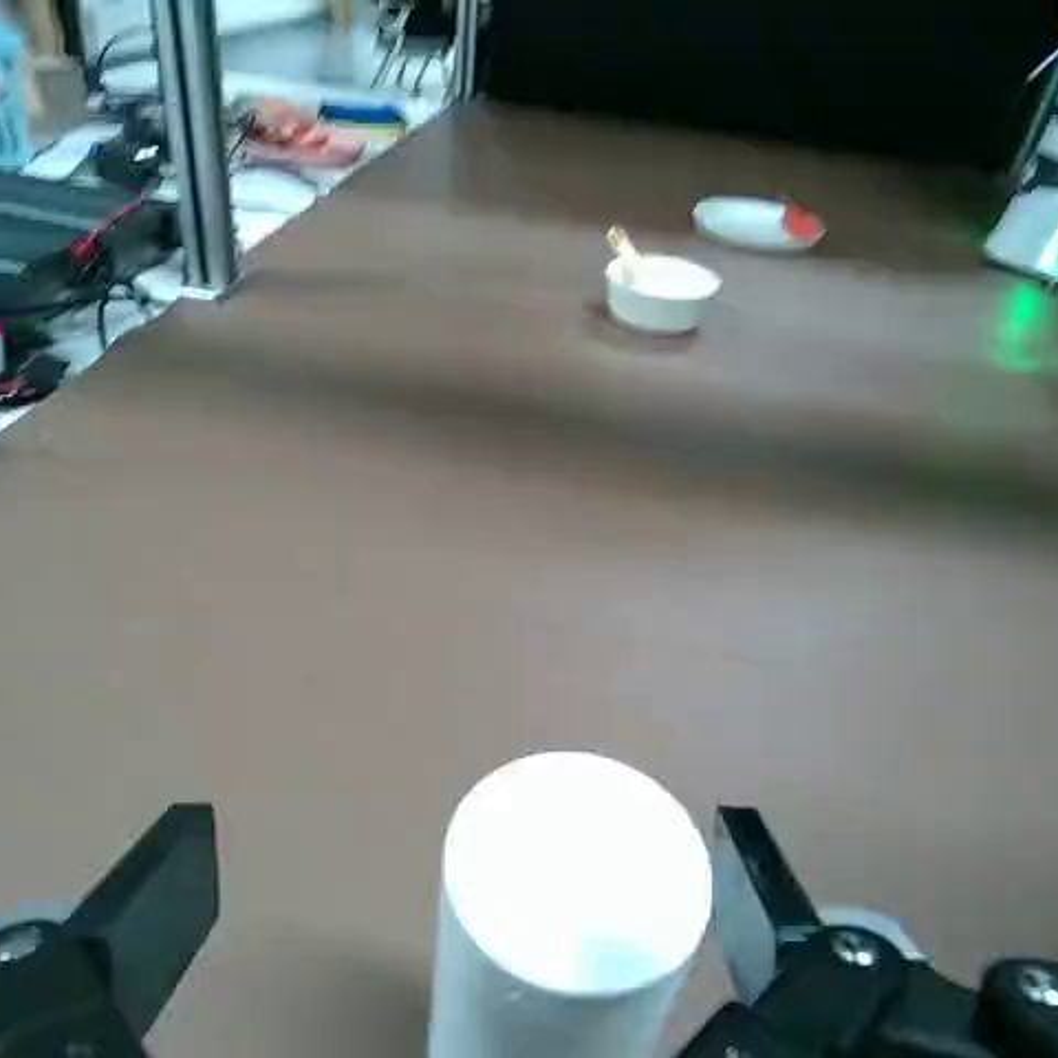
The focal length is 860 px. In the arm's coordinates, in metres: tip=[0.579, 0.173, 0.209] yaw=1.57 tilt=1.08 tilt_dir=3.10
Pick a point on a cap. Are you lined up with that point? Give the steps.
Cap: at (576, 882)
Going straight down, the gripper lands at: (464, 906)
Error right in the image ≈ 0.023 m
Error up in the image ≈ 0.007 m
Image right, in the arm's axes = (cos(yaw), sin(yaw)) = (cos(1.57), sin(1.57)) = (0.001, 1.000)
Image up, in the arm's axes = (-sin(yaw), cos(yaw)) = (-1.000, 0.001)
Move = error right * image right + error up * image up = 0.023 * (0.001, 1.000) + 0.007 * (-1.000, 0.001) = (-0.007, 0.023) m
Target = tip + move = (0.579, 0.173) + (-0.007, 0.023) = (0.572, 0.196) m
Length of the move = sqrt((-0.007)^2 + 0.023^2) = 0.024 m
Lined up (within 0.02 m)? 0.024 >= 0.02, so no
